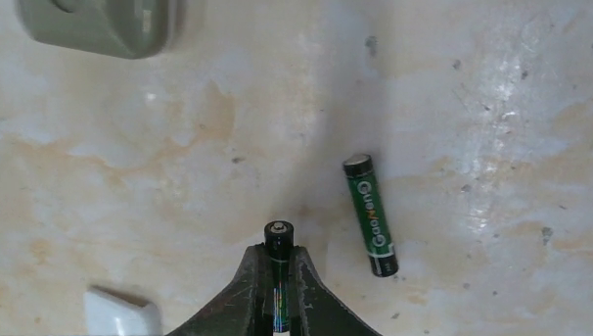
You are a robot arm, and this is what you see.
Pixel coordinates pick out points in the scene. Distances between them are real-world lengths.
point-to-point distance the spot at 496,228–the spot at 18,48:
18.3 centimetres
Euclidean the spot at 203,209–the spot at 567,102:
12.7 centimetres
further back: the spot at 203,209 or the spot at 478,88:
the spot at 203,209
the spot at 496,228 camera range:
14.2 centimetres
